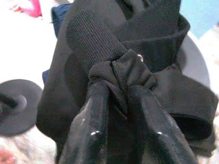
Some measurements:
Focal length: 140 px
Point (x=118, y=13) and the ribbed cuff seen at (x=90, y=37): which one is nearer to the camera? ribbed cuff seen at (x=90, y=37)
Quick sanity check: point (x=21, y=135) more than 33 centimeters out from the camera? Yes.
